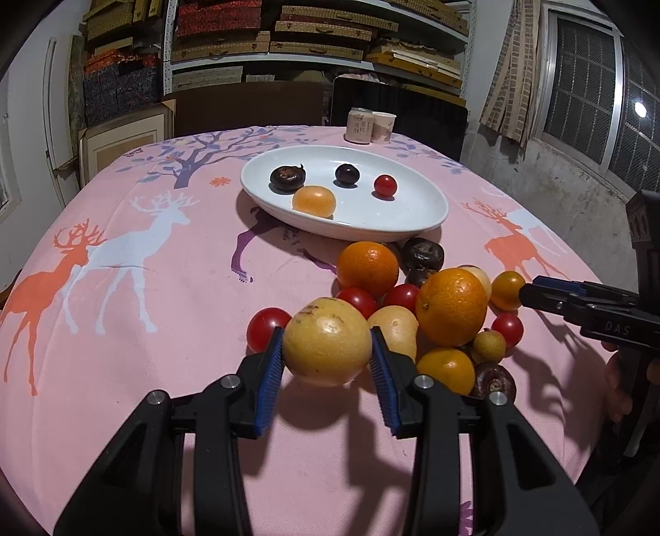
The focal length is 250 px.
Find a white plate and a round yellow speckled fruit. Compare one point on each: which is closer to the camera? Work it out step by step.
White plate: at (418, 207), depth ~ 30.9 cm
Round yellow speckled fruit: at (326, 343), depth ~ 9.8 cm
Compare the depths: 9.8 < 30.9
Closer to the camera: round yellow speckled fruit
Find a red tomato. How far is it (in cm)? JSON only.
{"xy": [269, 319], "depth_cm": 14.0}
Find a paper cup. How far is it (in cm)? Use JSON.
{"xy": [383, 121], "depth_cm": 55.8}
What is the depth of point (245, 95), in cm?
106.3
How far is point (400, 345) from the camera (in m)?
0.126
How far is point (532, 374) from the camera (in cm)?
14.3
